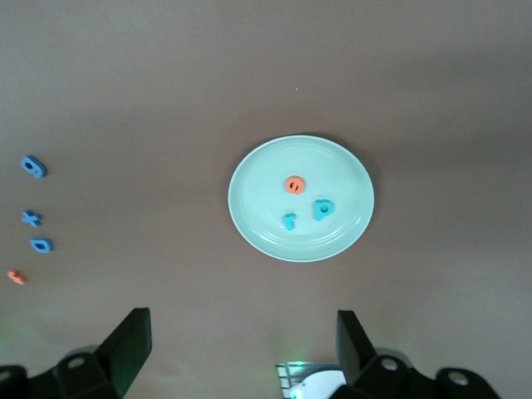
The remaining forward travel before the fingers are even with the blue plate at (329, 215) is 30.6 cm.
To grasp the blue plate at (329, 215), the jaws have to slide right.
